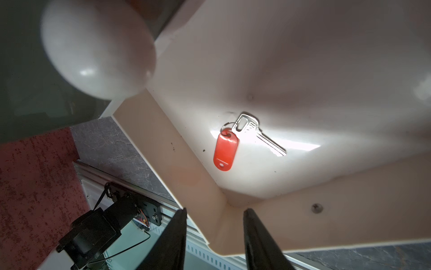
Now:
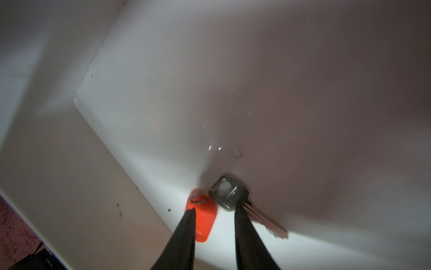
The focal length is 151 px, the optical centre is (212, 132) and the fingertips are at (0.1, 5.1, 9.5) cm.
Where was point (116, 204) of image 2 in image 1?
[170, 143]
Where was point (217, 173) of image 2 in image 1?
[238, 112]
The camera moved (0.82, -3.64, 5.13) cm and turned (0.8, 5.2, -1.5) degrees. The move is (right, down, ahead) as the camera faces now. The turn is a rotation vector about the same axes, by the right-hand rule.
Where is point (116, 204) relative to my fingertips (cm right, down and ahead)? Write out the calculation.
Match in image 1: (170, 143)
Lens distortion: small
With the camera's turn undone = (170, 143) rotated by (-0.8, -5.2, 1.5) degrees = (154, 144)
Shift in y = 144 - 204 = -60 px
Pixels from centre = 144 - 132 = 12 px
Depth = (focal length * move down - pixels from centre * move ahead) / shift = (151 * (-3.64) - 12 * 5.13) / (-60) = (-549.64 - 61.56) / (-60) = -611.2 / (-60) = 10.2 cm
Right of the camera: about -6.5 cm
Down from the camera: about 4.6 cm
From the fingertips = (right, down, depth) - fingertips = (-6.5, 4.6, 10.2) - (0.1, 5.1, 9.5) = (-6.6, -0.5, 0.7) cm
If I closed now, would that point be between the fingertips? no
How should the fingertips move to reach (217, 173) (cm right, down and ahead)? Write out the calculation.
Match in image 1: (238, 112)
Lens distortion: small, but non-square pixels can throw off triangulation
Depth by eye: about 9.0 cm
Right of the camera = (x - centre x) * depth / focal length = (217 - 212) * 9.0 / 151 = 0.3 cm
Down from the camera = (y - centre y) * depth / focal length = (173 - 132) * 9.0 / 151 = 2.4 cm
From the fingertips = (right, down, depth) - fingertips = (0.3, 2.4, 9.0) - (0.1, 5.1, 9.5) = (0.2, -2.7, -0.5) cm
If I closed now, would that point be between the fingertips? no
